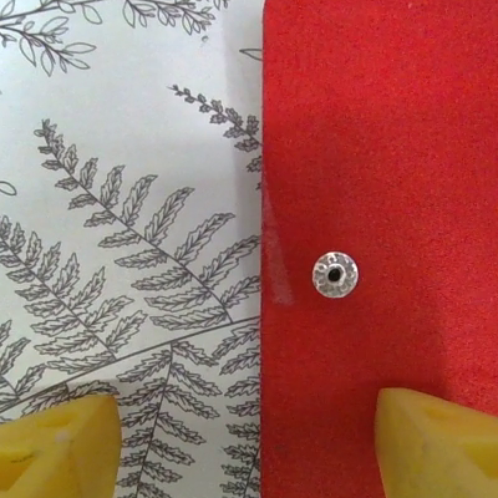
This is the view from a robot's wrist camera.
<question>Measure the sideways offset of the red cover located at <446, 188> from the jaws. A rough figure will do.</question>
<answer>Right by 4 cm</answer>
<question>The red cover located at <446, 188> - up or down from the gripper's centerline in the wrist image?</question>
<answer>Up</answer>
<question>Along the approach direction, how far must the gripper still advance to reach the red cover located at <446, 188>? A rough figure will do.</question>
<answer>2 cm</answer>
